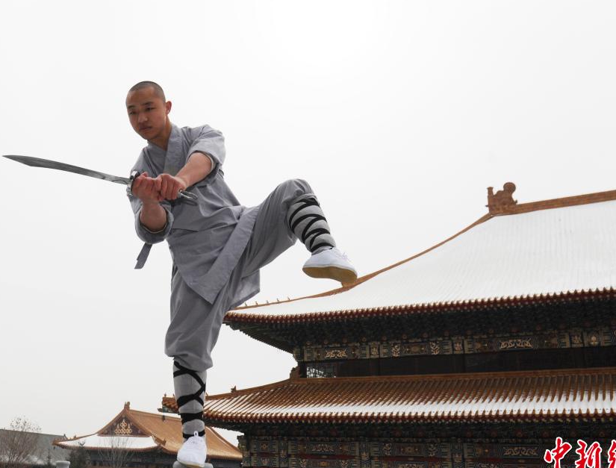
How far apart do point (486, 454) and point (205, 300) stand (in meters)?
10.2

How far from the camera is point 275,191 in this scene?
2.56 m

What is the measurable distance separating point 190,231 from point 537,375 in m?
10.5

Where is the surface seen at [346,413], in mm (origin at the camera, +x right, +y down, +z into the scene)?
(718, 3395, 11338)

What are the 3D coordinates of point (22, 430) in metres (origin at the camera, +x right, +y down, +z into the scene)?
(-14.84, 10.22, 31.69)

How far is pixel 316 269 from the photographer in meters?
2.15

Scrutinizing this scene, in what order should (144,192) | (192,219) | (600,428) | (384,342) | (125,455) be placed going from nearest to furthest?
(144,192) < (192,219) < (600,428) < (384,342) < (125,455)

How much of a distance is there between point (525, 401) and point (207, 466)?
9.26m

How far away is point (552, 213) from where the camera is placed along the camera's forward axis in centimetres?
1663

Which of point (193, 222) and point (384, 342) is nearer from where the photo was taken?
point (193, 222)

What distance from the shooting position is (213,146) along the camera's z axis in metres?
2.62

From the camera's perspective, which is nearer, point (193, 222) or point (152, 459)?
point (193, 222)

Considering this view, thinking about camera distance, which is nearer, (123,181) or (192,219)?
(123,181)

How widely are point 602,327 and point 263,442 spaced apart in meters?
7.43

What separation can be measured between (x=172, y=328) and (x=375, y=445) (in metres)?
10.5

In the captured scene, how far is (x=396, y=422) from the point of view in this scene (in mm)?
10925

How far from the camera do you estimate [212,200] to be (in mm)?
2672

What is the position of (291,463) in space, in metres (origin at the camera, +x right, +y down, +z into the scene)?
(-0.35, 4.89, 12.81)

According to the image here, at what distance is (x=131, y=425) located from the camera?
29433mm

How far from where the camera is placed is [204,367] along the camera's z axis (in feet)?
8.72

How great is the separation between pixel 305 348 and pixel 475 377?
3.98 m

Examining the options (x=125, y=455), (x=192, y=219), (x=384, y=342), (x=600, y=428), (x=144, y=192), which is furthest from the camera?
(x=125, y=455)

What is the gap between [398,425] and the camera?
11.3 meters
